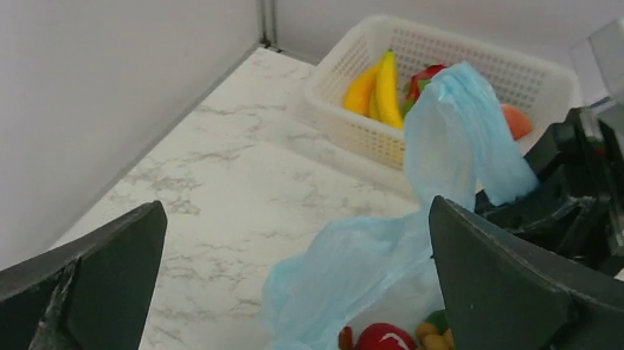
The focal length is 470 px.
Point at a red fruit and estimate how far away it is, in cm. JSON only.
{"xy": [385, 343], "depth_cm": 38.7}
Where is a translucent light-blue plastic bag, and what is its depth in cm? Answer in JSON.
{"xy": [365, 272], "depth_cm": 25.0}
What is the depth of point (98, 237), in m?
0.109
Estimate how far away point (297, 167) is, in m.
0.691
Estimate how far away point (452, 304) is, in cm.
12.8
